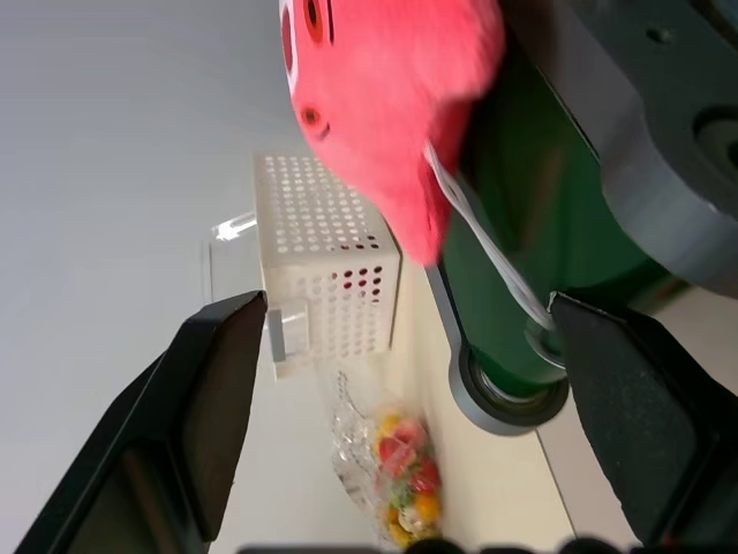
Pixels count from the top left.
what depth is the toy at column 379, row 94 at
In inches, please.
roughly 4.4in

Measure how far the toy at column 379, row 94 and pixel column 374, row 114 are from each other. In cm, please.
roughly 0.7cm

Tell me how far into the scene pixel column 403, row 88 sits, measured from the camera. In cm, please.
roughly 10.5cm

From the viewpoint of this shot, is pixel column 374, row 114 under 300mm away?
yes

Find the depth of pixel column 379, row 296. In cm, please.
roughly 46.7cm

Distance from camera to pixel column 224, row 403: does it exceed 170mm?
no

